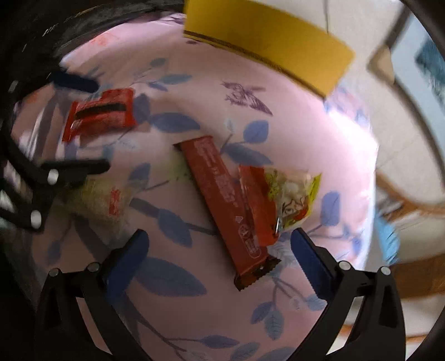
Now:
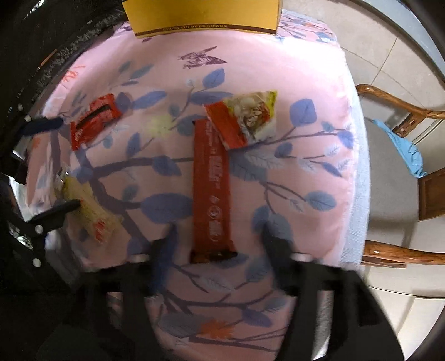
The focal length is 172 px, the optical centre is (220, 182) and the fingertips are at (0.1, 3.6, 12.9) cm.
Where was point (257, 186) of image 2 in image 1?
[269, 282]
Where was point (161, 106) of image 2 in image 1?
[188, 141]
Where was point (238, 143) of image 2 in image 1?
[268, 238]
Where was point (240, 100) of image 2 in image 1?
[284, 183]
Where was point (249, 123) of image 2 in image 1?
[285, 215]
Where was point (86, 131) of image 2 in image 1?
[86, 126]
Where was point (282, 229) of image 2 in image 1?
[277, 323]
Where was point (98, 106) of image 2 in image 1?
[110, 100]
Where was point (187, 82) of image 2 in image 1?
[226, 122]
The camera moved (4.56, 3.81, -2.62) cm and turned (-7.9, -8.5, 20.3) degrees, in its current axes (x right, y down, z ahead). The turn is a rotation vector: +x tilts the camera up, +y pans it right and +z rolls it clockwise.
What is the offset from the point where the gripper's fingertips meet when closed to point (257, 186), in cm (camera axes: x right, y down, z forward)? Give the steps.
Match in image 1: (269, 282)
Lens distortion: too large to triangulate
Depth by eye ≈ 13.8 cm
Right of the camera = (x - centre x) * depth / focal length = (257 - 220) * 13.8 / 172 = 3.0 cm
Down from the camera = (y - centre y) * depth / focal length = (186 - 182) * 13.8 / 172 = 0.3 cm
Offset = (right, down, depth) - fingertips = (3.0, 0.3, 13.8) - (0.1, 3.6, 12.9) = (2.9, -3.3, 0.9) cm
Is that point where the fingertips would close? no
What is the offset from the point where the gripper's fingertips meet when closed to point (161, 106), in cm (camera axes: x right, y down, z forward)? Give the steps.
Match in image 1: (188, 141)
Lens distortion: too large to triangulate
Depth by eye ≈ 17.7 cm
Right of the camera ≈ -6.8 cm
Down from the camera ≈ -8.8 cm
Offset = (right, down, depth) - fingertips = (-6.8, -8.8, 17.7) - (0.1, 3.6, 12.9) = (-6.9, -12.4, 4.8) cm
Is that point where the fingertips would close? no
